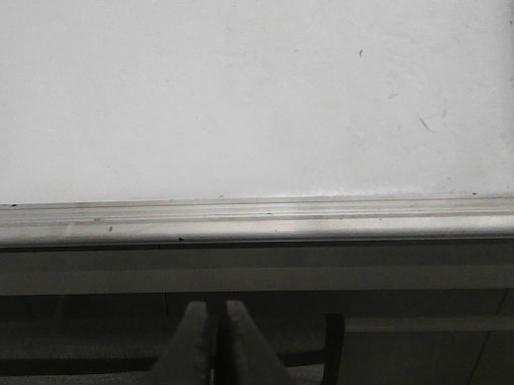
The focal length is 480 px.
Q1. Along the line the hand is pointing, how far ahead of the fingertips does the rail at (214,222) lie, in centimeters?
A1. Estimated 12 centimeters.

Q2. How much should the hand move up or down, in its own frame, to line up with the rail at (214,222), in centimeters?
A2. It's 2 centimeters down.

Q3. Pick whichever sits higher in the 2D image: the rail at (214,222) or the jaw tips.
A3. In the 2D image, the rail at (214,222) appears higher than the jaw tips.

